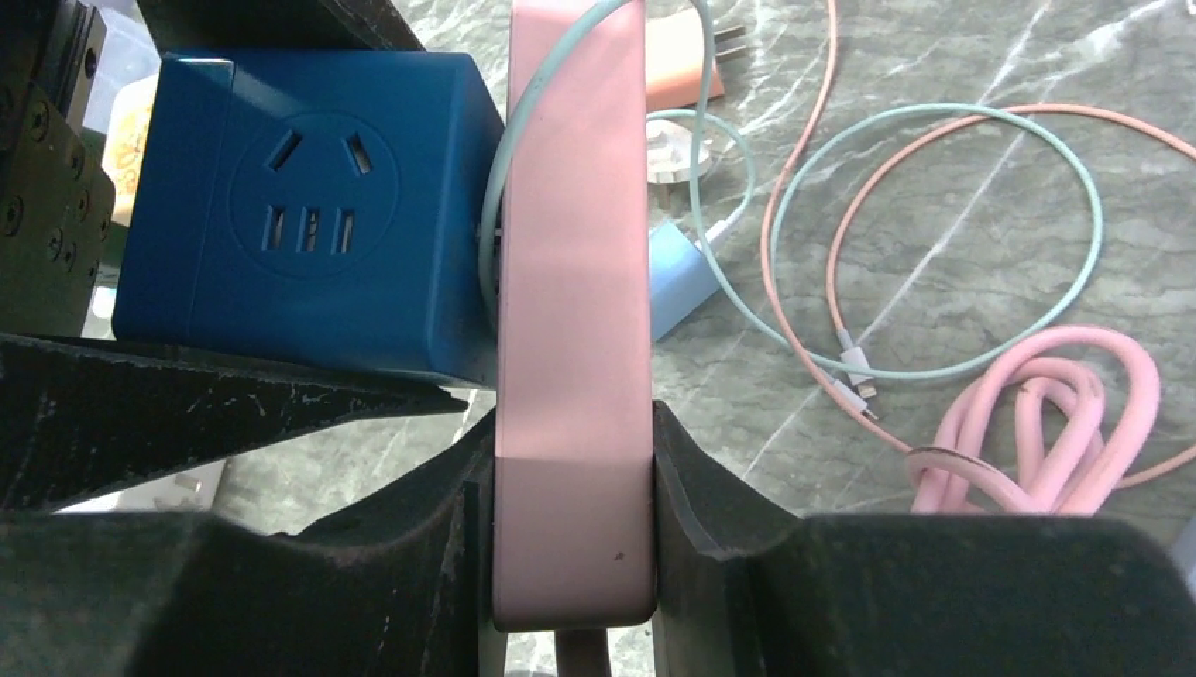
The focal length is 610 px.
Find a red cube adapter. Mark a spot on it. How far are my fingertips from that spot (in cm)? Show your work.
Where the fingertips would meet: pixel (585, 412), depth ≈ 14.9 cm
Red cube adapter: pixel (574, 549), depth ≈ 10.0 cm
Ahead = object depth - fingertip depth = 10.0 - 14.9 = -4.9 cm
Right of the fingertips ≈ 0.0 cm
Down from the fingertips ≈ 1.6 cm
Total distance = √(ahead² + right² + down²) = √((-4.9)² + 0.0² + 1.6²) = 5.2 cm
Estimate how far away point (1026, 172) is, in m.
0.249
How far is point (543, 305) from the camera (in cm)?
10.8
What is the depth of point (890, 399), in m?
0.246
